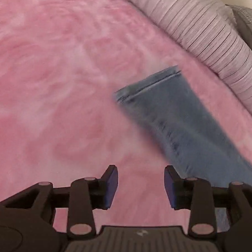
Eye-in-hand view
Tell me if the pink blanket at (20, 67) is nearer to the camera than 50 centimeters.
Yes
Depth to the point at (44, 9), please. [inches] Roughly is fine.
Roughly 12 inches
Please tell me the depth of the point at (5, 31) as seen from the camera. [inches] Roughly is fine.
Roughly 9 inches
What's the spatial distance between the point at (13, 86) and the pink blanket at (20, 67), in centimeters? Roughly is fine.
Roughly 3 centimeters
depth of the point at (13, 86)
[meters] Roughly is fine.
Roughly 0.21 meters
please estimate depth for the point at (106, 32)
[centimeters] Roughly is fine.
Roughly 34 centimeters
